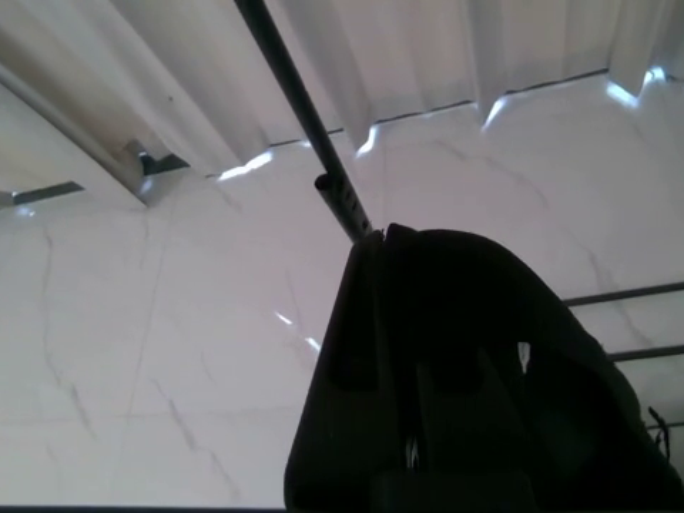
point <114, 469> vs point <671, 291> nearer: Point <671, 291>
point <80, 50> vs point <438, 123> nearer: Point <80, 50>
point <610, 292> vs point <107, 479> nearer: Point <610, 292>
distance from point <107, 479> to point <438, 123>: 141.0 cm
estimated 3D distance, point <114, 469> to point <671, 291>: 148.7 cm
